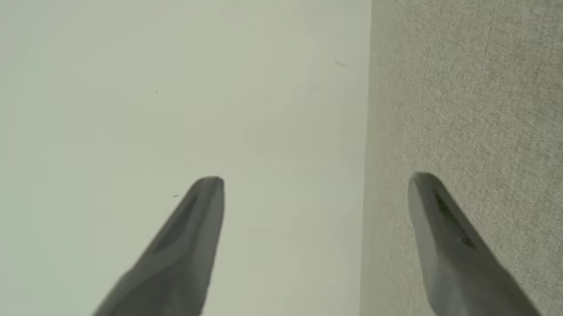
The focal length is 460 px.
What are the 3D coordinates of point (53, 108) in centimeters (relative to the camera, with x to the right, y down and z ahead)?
(-30.2, -6.6, 65.1)

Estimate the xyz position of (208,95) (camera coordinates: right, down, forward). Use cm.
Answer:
(-9.7, -8.6, 64.6)

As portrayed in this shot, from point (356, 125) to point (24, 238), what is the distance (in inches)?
21.58

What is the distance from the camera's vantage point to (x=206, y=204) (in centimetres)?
10.4

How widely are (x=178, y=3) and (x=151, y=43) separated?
64mm

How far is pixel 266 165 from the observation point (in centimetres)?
70.3

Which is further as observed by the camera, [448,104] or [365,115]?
[365,115]

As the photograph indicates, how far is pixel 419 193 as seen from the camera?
9.9cm

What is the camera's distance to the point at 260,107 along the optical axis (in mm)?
656

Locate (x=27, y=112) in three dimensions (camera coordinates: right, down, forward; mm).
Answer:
(-337, -61, 653)

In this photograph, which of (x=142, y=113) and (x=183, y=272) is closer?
(x=183, y=272)

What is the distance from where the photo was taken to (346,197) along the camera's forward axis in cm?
73.7

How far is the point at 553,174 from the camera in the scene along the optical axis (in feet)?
0.518

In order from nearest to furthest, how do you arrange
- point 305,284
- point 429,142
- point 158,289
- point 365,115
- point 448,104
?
point 158,289, point 448,104, point 429,142, point 365,115, point 305,284

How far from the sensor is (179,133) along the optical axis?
674mm

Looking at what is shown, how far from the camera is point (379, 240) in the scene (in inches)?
15.57

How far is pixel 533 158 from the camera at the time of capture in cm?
16.7

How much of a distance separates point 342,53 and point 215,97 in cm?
18.3

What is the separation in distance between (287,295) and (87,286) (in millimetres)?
345

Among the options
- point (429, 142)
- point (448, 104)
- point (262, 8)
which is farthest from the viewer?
point (262, 8)

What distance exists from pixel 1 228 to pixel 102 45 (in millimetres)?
352

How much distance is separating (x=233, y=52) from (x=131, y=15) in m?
0.128

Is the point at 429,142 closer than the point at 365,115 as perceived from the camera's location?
Yes
